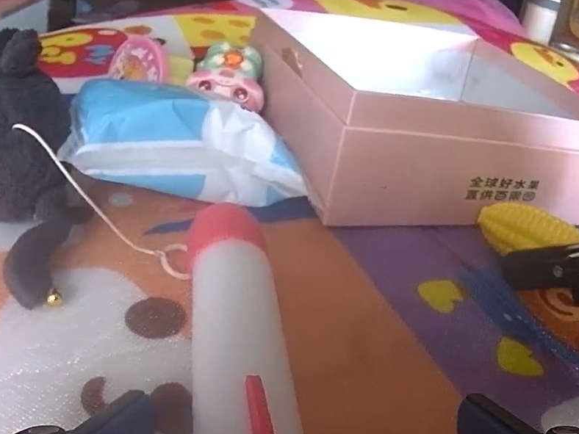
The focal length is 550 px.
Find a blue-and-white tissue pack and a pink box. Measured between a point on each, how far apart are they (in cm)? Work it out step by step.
Blue-and-white tissue pack: at (168, 139), depth: about 22.1 cm
Pink box: at (409, 125), depth: about 23.7 cm
Difference in the image plane: about 10.4 cm
Depth difference = 23.7 - 22.1 = 1.6 cm
Straight-line distance = sqrt(difference in the image plane^2 + depth difference^2) = sqrt(10.4^2 + 1.6^2) = 10.5 cm
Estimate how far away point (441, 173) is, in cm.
25.6
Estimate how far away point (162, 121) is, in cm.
21.8
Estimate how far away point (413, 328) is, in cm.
21.1
